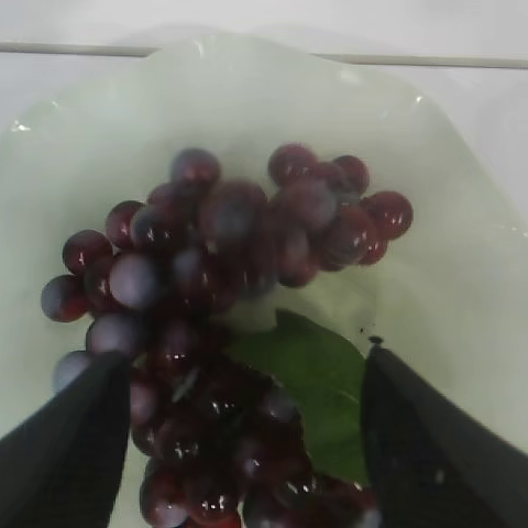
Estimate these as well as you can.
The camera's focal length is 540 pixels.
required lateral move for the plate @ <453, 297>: Right
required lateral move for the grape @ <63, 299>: Left
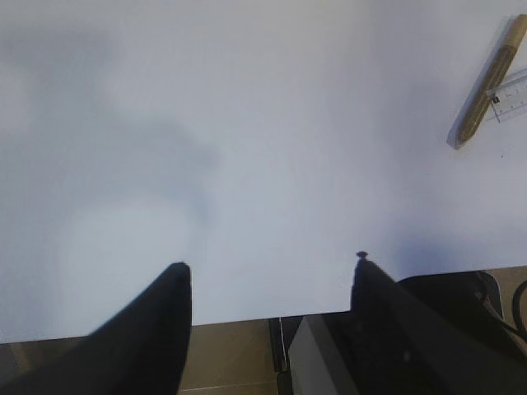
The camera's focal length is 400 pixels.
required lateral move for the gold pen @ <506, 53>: Right
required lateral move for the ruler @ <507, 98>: Right
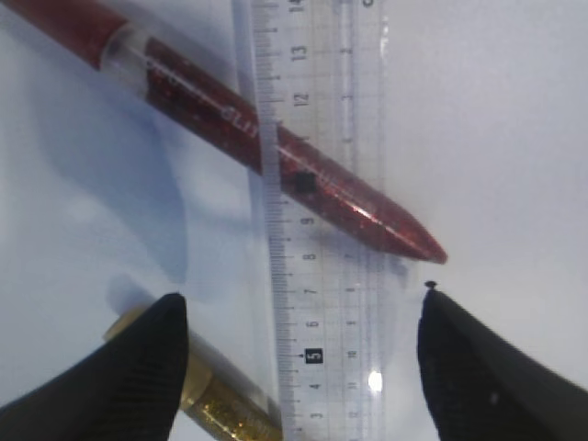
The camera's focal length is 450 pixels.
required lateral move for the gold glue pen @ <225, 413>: Left
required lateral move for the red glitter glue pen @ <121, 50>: Left
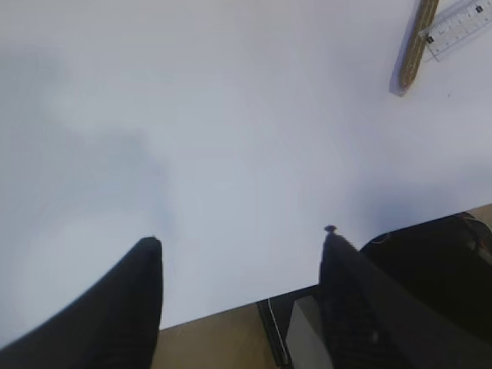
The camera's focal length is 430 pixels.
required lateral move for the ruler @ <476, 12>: Right
